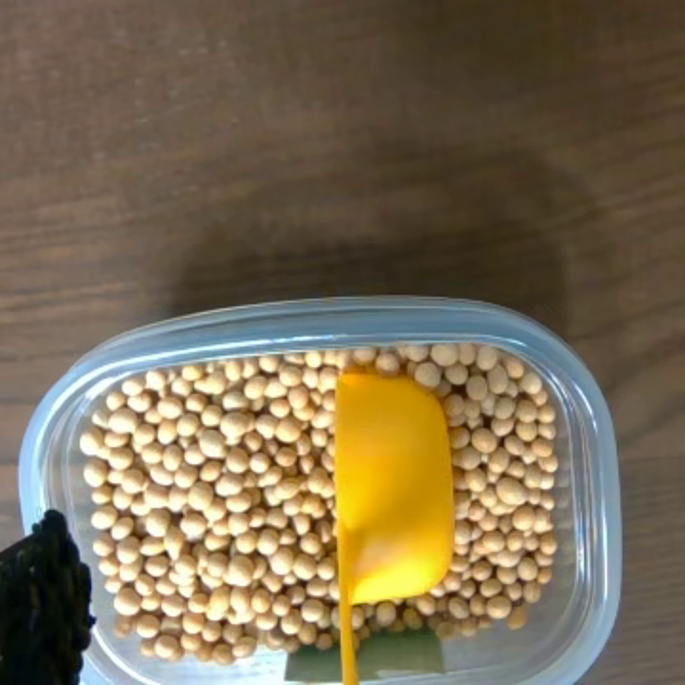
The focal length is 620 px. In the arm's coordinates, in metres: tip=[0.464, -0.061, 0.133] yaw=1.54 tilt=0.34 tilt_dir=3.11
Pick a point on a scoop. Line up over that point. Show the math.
Scoop: at (392, 499)
Spot straight below the gripper: (373, 448)
Offset right in the image ~ 0.005 m
Offset up in the image ~ -0.014 m
Image right, in the arm's axes = (cos(yaw), sin(yaw)) = (cos(1.54), sin(1.54)) = (0.031, 1.000)
Image up, in the arm's axes = (-sin(yaw), cos(yaw)) = (-1.000, 0.031)
Move = offset right * image right + offset up * image up = 0.005 * (0.031, 1.000) + (-0.014) * (-1.000, 0.031) = (0.014, 0.005) m
Goal = tip + move = (0.464, -0.061) + (0.014, 0.005) = (0.478, -0.056) m
Distance to move = sqrt(0.014**2 + 0.005**2) = 0.015 m
Lined up before moving (within 0.02 m)? 0.015 < 0.02, so yes
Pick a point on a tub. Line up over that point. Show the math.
Tub: at (590, 474)
Spot straight below the gripper: (373, 448)
Offset right in the image ~ 0.058 m
Offset up in the image ~ -0.007 m
Image right, in the arm's axes = (cos(yaw), sin(yaw)) = (cos(1.54), sin(1.54)) = (0.031, 1.000)
Image up, in the arm's axes = (-sin(yaw), cos(yaw)) = (-1.000, 0.031)
Move = offset right * image right + offset up * image up = 0.058 * (0.031, 1.000) + (-0.007) * (-1.000, 0.031) = (0.009, 0.058) m
Goal = tip + move = (0.464, -0.061) + (0.009, 0.058) = (0.473, -0.003) m
Distance to move = sqrt(0.009**2 + 0.058**2) = 0.059 m
Lined up before moving (within 0.02 m)? 0.059 >= 0.02, so no
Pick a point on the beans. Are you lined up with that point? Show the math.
Beans: at (208, 497)
Spot straight below the gripper: (373, 448)
Offset right in the image ~ -0.048 m
Offset up in the image ~ -0.019 m
Image right, in the arm's axes = (cos(yaw), sin(yaw)) = (cos(1.54), sin(1.54)) = (0.031, 1.000)
Image up, in the arm's axes = (-sin(yaw), cos(yaw)) = (-1.000, 0.031)
Move = offset right * image right + offset up * image up = -0.048 * (0.031, 1.000) + (-0.019) * (-1.000, 0.031) = (0.018, -0.049) m
Goal = tip + move = (0.464, -0.061) + (0.018, -0.049) = (0.482, -0.110) m
Distance to move = sqrt(0.018**2 + (-0.049)**2) = 0.052 m
Lined up (within 0.02 m)? 0.052 >= 0.02, so no
